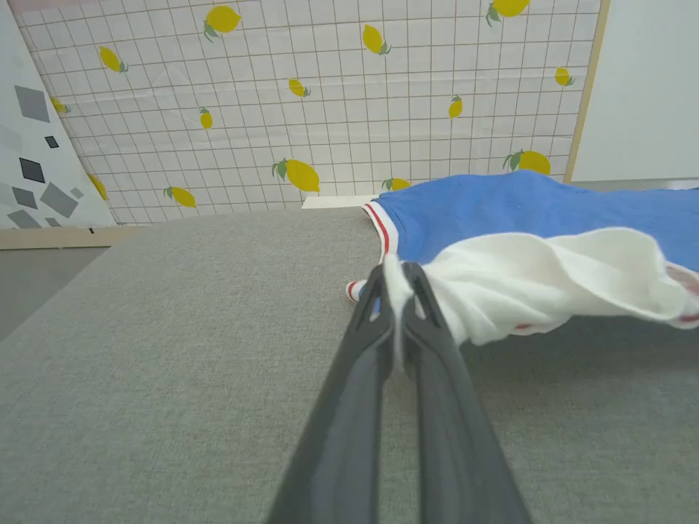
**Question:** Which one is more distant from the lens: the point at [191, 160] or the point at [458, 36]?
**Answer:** point at [191, 160]

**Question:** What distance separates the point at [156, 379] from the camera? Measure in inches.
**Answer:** 9.9

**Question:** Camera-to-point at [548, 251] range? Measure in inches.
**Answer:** 6.0

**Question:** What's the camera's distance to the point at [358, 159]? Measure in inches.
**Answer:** 36.6

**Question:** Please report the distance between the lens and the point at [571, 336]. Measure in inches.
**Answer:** 8.9

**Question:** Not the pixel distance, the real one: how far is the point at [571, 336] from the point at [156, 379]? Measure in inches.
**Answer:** 11.0

